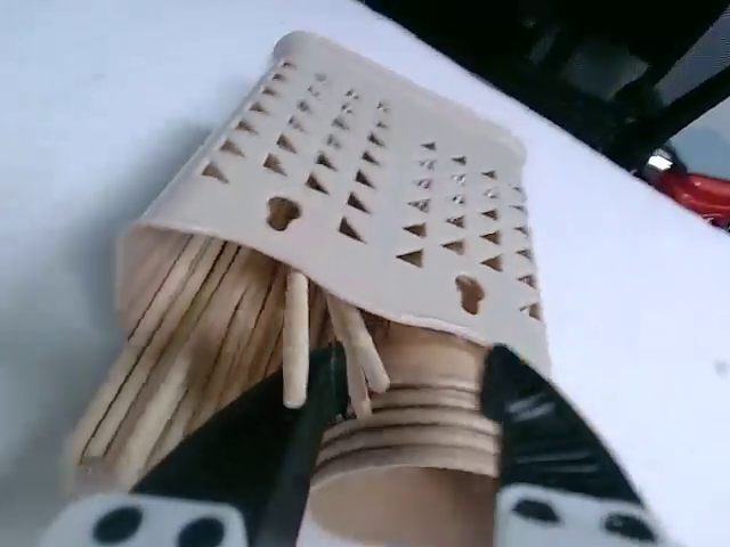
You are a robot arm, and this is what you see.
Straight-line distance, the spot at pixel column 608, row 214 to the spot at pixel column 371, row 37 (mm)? 236 millimeters
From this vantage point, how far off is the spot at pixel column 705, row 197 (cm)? 109.4 centimeters
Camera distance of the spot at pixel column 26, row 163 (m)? 0.246 meters
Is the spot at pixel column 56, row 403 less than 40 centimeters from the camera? Yes
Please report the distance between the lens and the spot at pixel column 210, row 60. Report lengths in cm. 33.3 centimeters
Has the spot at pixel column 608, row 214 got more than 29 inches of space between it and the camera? No
